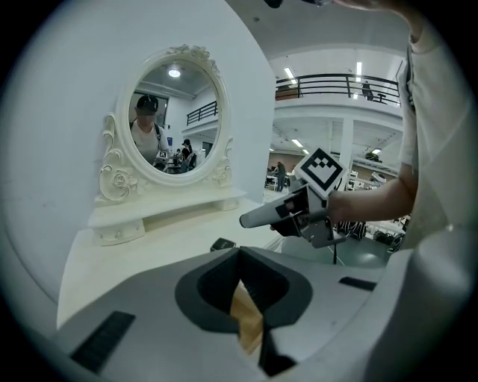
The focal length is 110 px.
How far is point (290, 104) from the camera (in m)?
2.129
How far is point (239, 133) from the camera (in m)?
0.707
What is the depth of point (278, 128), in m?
3.653
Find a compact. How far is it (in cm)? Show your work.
Location: (222, 244)
Endpoints: (211, 245), (232, 241)
Size in pixels = √((232 − 211)² + (245 − 241)²) = 21 px
Real size ≈ 6.6 cm
Depth = focal length × real size / size in pixels = 110 × 6.6 / 21 = 34.6 cm
